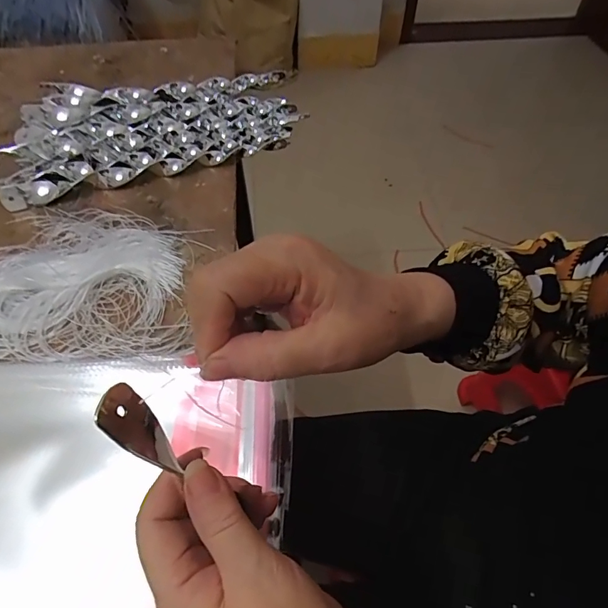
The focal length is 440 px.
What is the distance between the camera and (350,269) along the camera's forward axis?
8.14 inches

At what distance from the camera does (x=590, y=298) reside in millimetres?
298

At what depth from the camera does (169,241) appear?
0.42m

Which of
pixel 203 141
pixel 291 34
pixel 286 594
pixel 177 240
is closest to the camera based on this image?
pixel 286 594

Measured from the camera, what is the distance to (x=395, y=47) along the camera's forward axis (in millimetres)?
2248

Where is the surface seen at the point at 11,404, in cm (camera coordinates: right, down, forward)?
(-21.6, 7.5, 31.9)

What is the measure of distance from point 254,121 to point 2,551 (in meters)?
0.45

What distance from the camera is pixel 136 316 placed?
1.232 feet

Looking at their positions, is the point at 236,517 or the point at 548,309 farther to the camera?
the point at 548,309

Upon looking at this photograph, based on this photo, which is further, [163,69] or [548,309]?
[163,69]

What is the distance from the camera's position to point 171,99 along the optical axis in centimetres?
52.8

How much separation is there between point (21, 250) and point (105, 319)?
0.416 feet

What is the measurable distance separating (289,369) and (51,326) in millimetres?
274

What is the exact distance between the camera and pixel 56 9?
141.3 centimetres

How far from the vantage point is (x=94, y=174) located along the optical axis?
1.523 ft

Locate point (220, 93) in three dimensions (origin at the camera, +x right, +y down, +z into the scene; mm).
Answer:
(-98, -248, 532)

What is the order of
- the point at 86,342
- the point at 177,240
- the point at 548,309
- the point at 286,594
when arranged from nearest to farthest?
the point at 286,594, the point at 548,309, the point at 86,342, the point at 177,240

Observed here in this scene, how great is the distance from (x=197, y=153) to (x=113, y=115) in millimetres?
107

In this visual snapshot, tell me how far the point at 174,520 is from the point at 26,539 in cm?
14.3

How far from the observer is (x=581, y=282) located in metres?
0.31

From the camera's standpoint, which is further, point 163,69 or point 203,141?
point 163,69

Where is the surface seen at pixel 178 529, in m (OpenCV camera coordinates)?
(-0.060, 0.107, 0.201)
